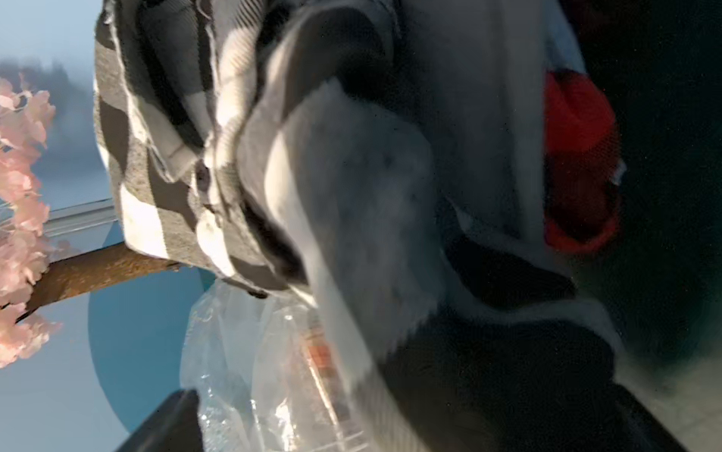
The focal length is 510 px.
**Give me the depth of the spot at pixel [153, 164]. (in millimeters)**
~193 millimeters

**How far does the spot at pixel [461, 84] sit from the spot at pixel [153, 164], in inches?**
~4.7 inches

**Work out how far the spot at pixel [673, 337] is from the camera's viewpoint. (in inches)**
~8.1 inches

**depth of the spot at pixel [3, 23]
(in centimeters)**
~54.3 centimeters

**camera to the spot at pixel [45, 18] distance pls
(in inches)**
~22.0 inches

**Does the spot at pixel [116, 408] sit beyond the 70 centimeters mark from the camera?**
yes

